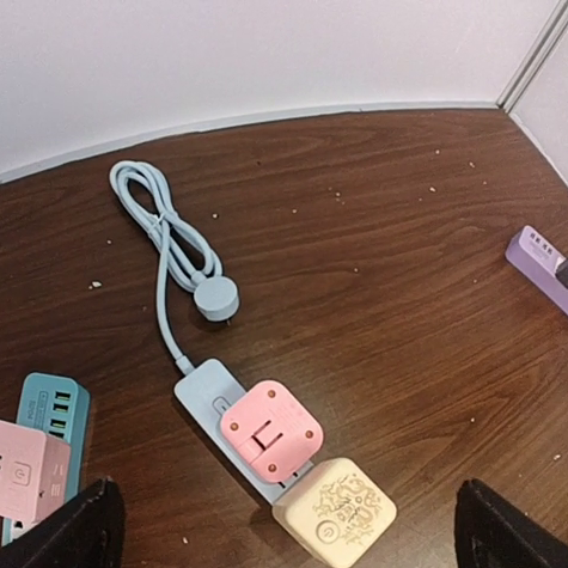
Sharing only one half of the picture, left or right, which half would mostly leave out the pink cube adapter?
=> Right
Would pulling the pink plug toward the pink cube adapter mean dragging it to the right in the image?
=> No
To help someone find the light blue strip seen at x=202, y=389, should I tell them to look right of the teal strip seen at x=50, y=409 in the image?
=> Yes
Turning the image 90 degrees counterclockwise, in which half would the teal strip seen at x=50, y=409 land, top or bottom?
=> Bottom
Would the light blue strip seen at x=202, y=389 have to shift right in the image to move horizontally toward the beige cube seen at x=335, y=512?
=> Yes
